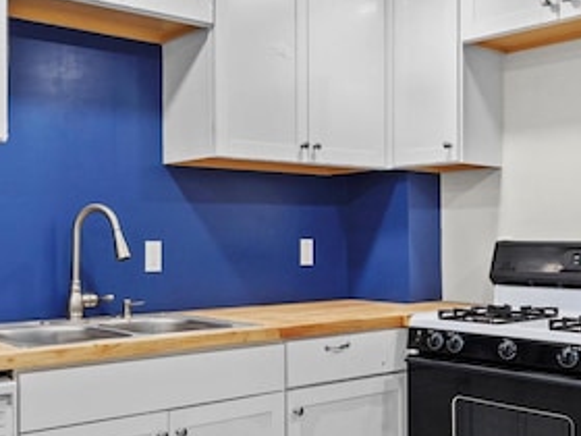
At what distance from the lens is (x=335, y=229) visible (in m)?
3.80

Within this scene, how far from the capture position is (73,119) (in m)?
2.81

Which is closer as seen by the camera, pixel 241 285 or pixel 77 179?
pixel 77 179

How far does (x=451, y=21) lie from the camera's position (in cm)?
337

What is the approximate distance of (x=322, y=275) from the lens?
3.73m

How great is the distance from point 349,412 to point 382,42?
1.61 meters

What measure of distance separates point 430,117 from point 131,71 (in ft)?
4.12

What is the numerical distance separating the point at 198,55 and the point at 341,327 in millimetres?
1115

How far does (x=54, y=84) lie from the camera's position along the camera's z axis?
109 inches

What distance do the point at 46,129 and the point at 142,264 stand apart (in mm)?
637

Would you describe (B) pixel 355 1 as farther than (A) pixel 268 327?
Yes

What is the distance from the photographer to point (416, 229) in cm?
364

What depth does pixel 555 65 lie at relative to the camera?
3.42m

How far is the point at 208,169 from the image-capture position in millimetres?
3262

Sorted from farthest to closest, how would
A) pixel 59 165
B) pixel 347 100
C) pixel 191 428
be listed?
pixel 347 100, pixel 59 165, pixel 191 428

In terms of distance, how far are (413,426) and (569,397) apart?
61cm

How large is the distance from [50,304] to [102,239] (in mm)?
319

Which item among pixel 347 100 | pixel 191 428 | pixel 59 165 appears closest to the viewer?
pixel 191 428

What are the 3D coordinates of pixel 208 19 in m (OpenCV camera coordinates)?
(-0.30, -0.71, 2.86)

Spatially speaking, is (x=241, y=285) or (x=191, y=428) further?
(x=241, y=285)

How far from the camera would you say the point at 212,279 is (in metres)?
3.27

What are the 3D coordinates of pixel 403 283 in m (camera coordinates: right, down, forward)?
(0.49, 0.29, 3.62)

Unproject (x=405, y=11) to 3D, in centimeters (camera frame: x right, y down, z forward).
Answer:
(48, -88, 351)
